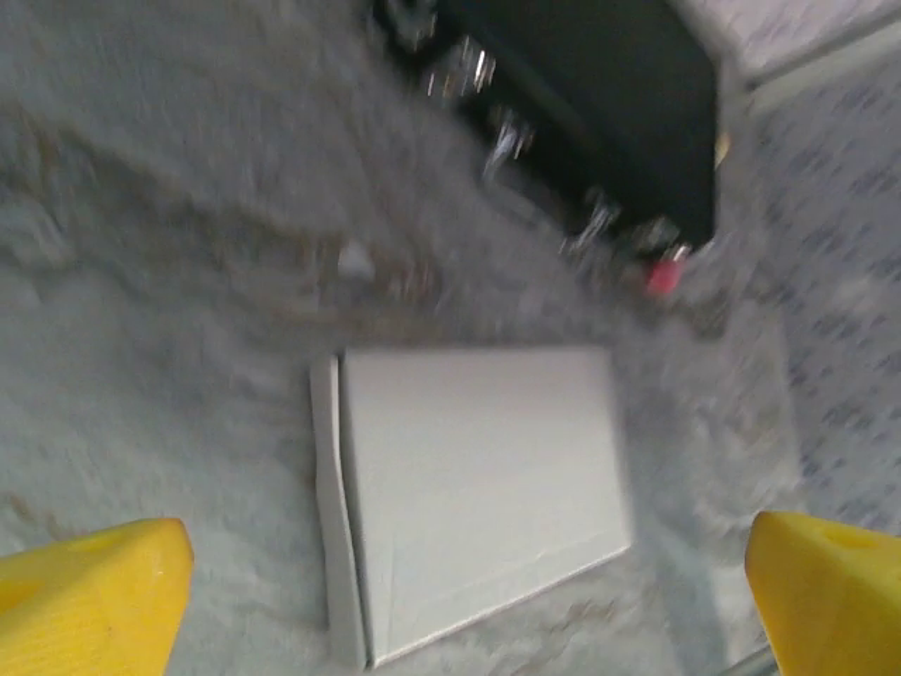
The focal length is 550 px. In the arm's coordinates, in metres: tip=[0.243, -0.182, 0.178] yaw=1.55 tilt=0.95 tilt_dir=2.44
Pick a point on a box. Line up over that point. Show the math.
Box: pixel (470, 482)
Going straight down, the gripper lands at: (185, 504)
Error right in the picture ≈ 0.124 m
Error up in the picture ≈ 0.009 m
Picture right, in the arm's axes = (cos(yaw), sin(yaw)) = (cos(1.55), sin(1.55)) = (0.021, 1.000)
Picture up, in the arm's axes = (-sin(yaw), cos(yaw)) = (-1.000, 0.021)
Move = error right * picture right + error up * picture up = 0.124 * (0.021, 1.000) + 0.009 * (-1.000, 0.021) = (-0.006, 0.124) m
Goal = tip + move = (0.243, -0.182) + (-0.006, 0.124) = (0.237, -0.058) m
Distance to move = sqrt((-0.006)^2 + 0.124^2) = 0.124 m
Lined up before moving (within 0.02 m)? 0.124 >= 0.02, so no
